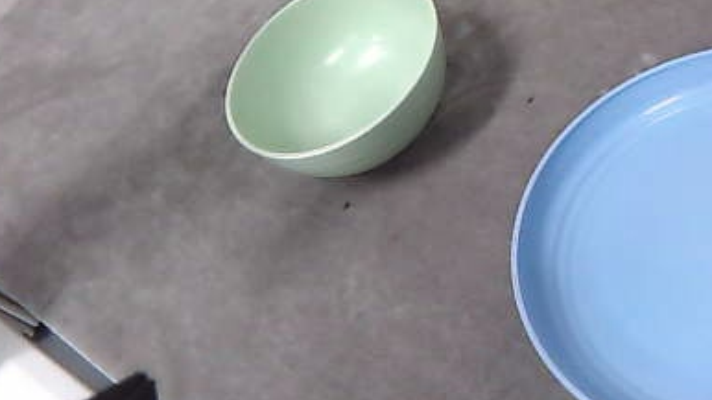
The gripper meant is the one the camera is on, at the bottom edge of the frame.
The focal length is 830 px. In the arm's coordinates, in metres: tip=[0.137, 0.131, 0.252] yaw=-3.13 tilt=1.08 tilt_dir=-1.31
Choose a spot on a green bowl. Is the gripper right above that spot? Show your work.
Green bowl: pixel (332, 89)
Spot straight below the gripper: below the picture
Offset right in the picture ≈ -0.187 m
Offset up in the picture ≈ 0.330 m
Picture right, in the arm's axes = (cos(yaw), sin(yaw)) = (cos(-3.13), sin(-3.13)) = (-1.000, -0.012)
Picture up, in the arm's axes = (-sin(yaw), cos(yaw)) = (0.012, -1.000)
Move = offset right * picture right + offset up * picture up = -0.187 * (-1.000, -0.012) + 0.330 * (0.012, -1.000) = (0.191, -0.328) m
Target = tip + move = (0.137, 0.131) + (0.191, -0.328) = (0.328, -0.197) m
Length of the move = sqrt(0.191^2 + (-0.328)^2) = 0.380 m
Lined up (within 0.02 m)? 0.380 >= 0.02, so no
